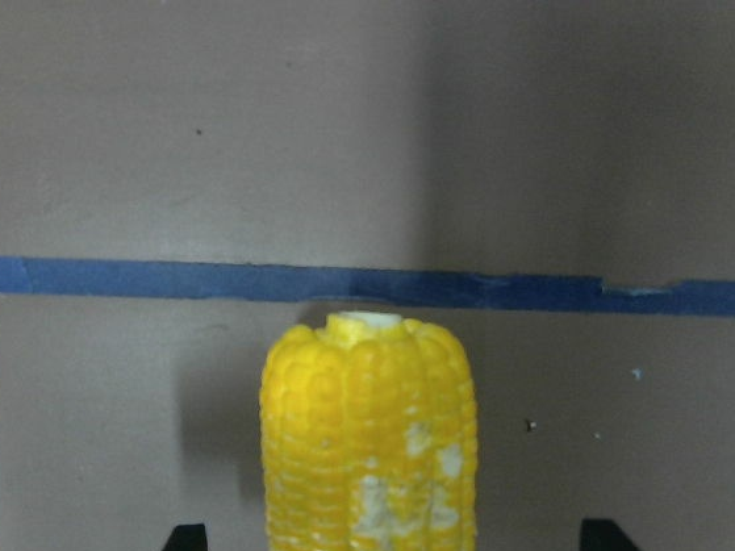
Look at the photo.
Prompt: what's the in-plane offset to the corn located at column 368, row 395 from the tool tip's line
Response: Left: 0.7 centimetres, up: 4.5 centimetres

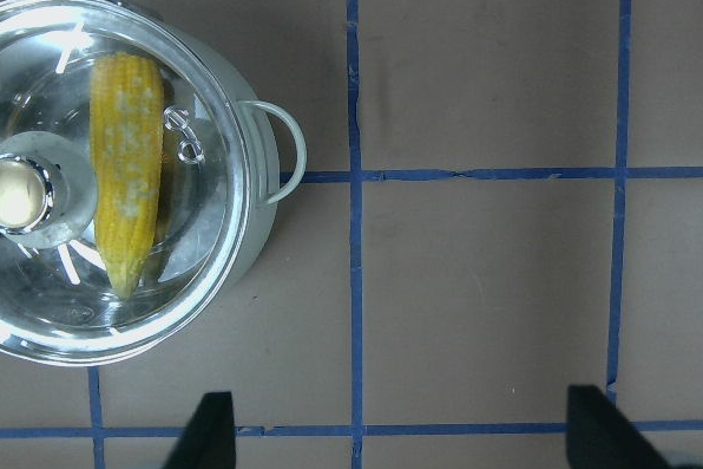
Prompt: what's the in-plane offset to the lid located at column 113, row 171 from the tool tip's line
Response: Left: 18.6 centimetres, up: 5.3 centimetres

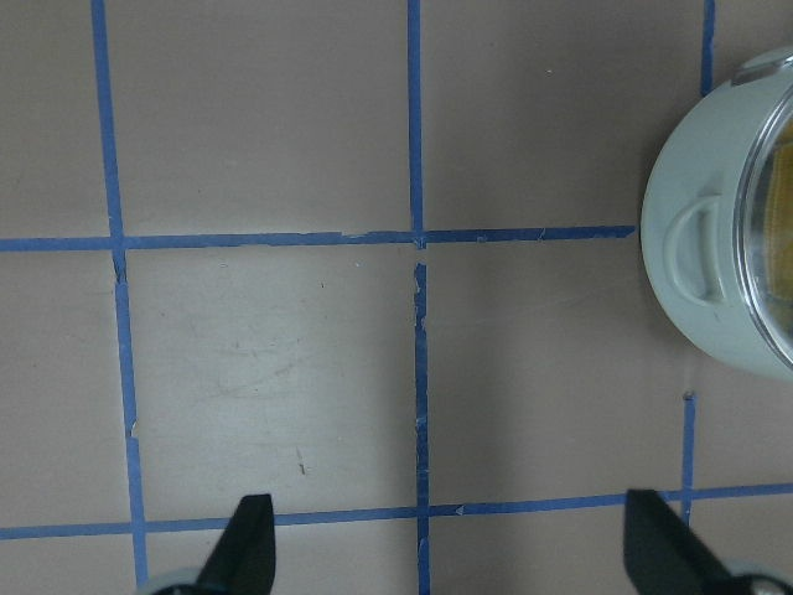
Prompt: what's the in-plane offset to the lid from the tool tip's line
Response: Right: 21.3 centimetres, up: 8.3 centimetres

